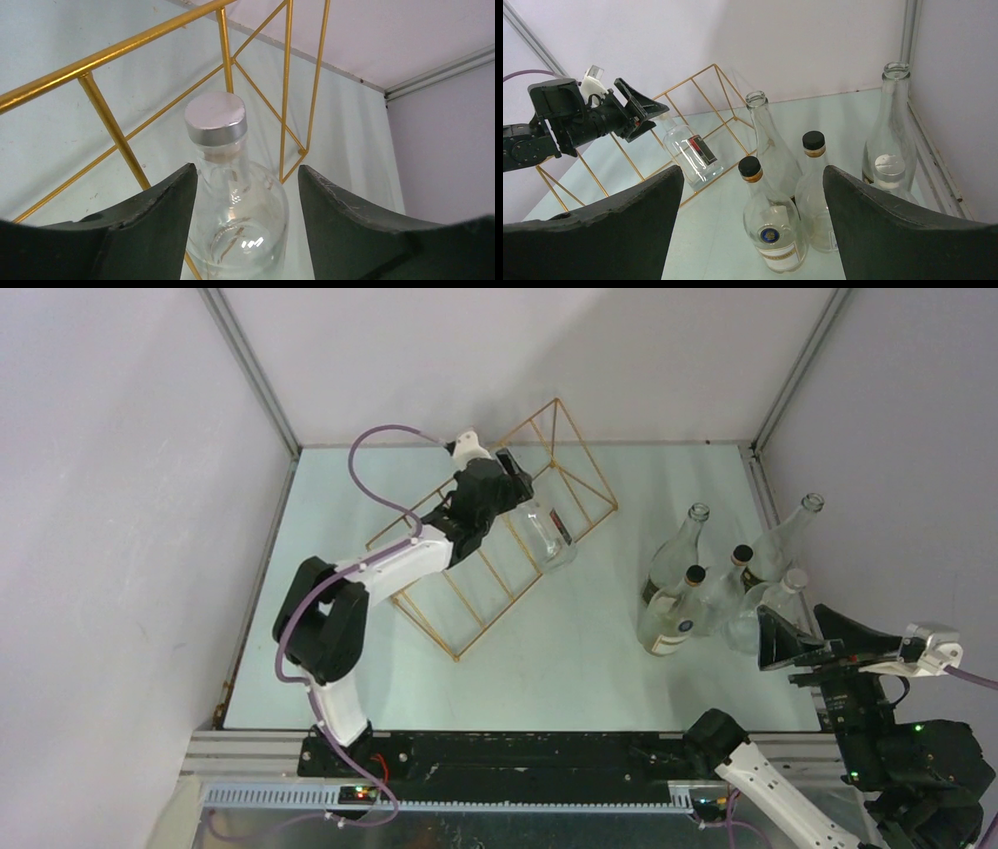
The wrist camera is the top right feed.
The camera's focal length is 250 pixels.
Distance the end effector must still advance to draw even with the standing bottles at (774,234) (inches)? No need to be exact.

2 in.

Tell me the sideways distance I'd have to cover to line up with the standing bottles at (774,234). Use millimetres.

Right 33 mm.

